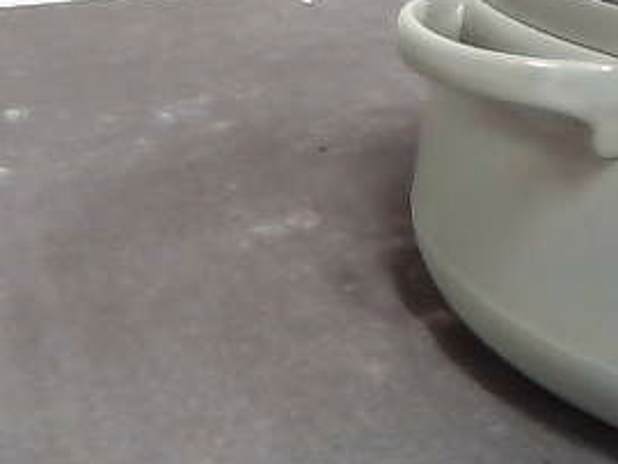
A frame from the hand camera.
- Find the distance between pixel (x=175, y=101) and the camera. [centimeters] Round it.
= 57
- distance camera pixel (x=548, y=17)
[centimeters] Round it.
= 29
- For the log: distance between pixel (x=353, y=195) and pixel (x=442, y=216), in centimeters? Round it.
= 12
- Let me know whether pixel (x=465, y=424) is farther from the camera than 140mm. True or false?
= True.
